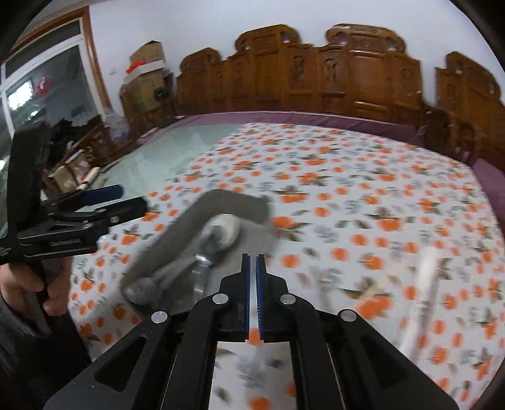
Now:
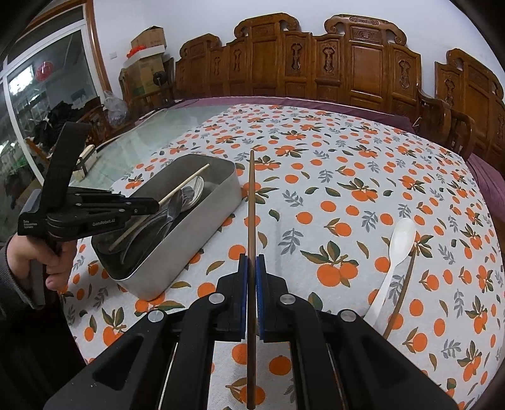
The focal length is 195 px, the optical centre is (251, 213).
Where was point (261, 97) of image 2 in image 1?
[266, 112]
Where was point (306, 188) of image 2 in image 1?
[336, 222]
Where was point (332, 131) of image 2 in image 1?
[349, 153]
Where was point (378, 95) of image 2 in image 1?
[382, 104]
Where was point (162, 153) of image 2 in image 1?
[177, 180]
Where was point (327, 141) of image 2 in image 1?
[347, 166]
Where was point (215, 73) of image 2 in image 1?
[217, 88]
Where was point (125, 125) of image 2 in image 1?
[128, 143]
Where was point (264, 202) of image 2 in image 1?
[298, 239]
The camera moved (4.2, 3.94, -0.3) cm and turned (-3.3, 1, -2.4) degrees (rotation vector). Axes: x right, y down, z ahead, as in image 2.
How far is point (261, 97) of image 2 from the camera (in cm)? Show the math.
Match in image 1: (266, 112)
Lens distortion: too large to triangulate
Depth by eye: about 116.0 cm
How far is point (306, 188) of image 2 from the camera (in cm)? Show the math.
Match in image 1: (336, 222)
Lens distortion: too large to triangulate
Depth by eye: about 28.0 cm
